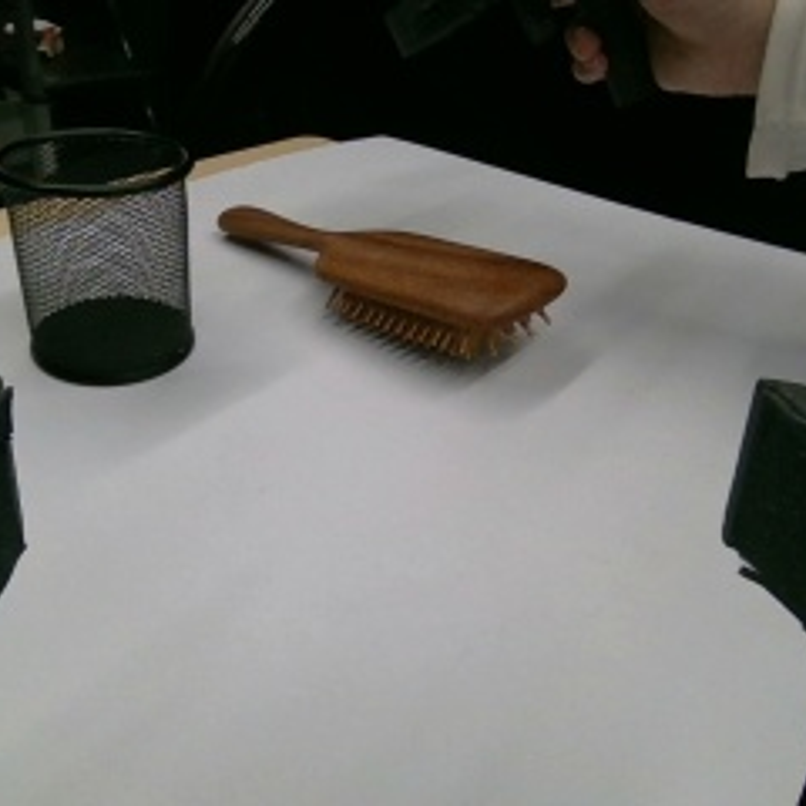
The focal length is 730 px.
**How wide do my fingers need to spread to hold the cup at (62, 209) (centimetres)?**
Probably around 7.4 cm.

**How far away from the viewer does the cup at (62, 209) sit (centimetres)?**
30.0 cm.

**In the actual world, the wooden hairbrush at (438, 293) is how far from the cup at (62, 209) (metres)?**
Roughly 0.180 m.

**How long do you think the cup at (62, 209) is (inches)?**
I'd guess 5.0 in.

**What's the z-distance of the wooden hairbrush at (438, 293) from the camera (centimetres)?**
36.7 cm.

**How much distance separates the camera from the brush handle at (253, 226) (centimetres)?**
I'd say 47.6 cm.

